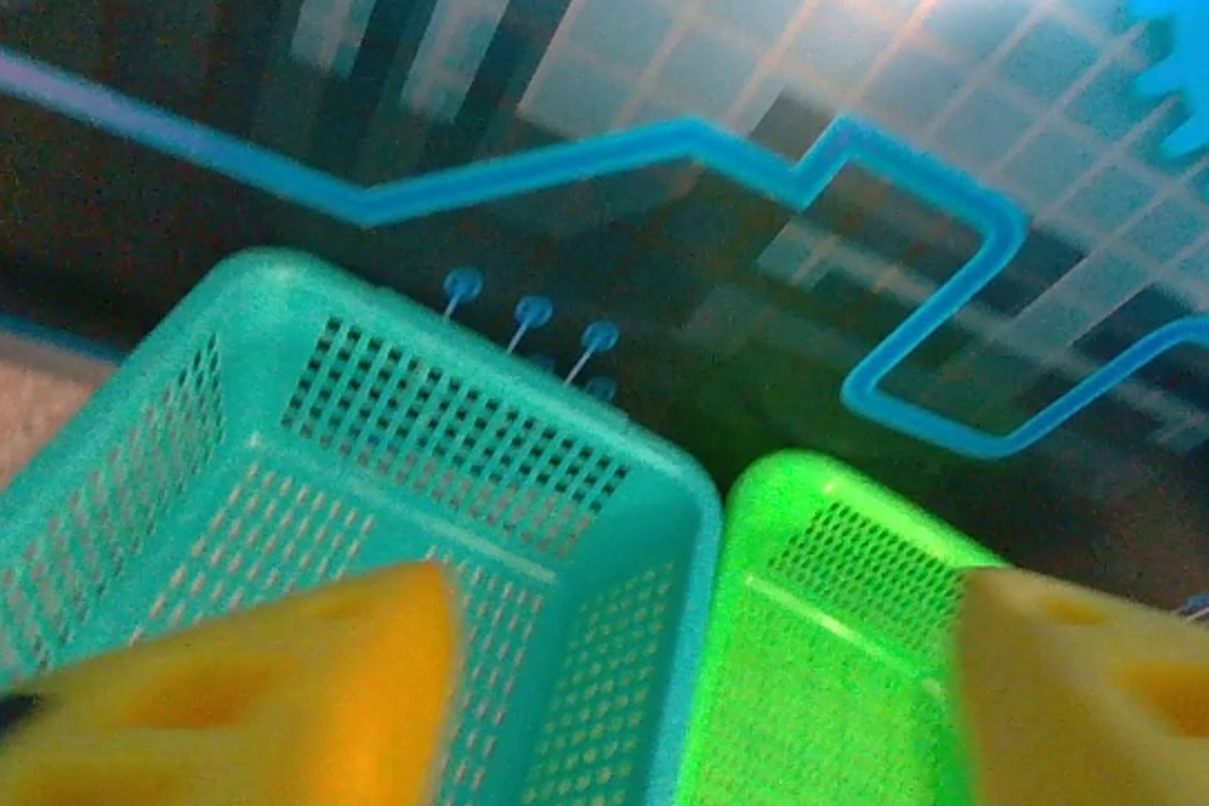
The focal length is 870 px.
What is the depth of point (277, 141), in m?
0.360
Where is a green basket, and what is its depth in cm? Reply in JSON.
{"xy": [820, 720], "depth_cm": 50.9}
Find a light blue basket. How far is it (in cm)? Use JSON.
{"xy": [306, 430], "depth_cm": 44.2}
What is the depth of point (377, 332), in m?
0.410
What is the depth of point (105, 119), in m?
0.352
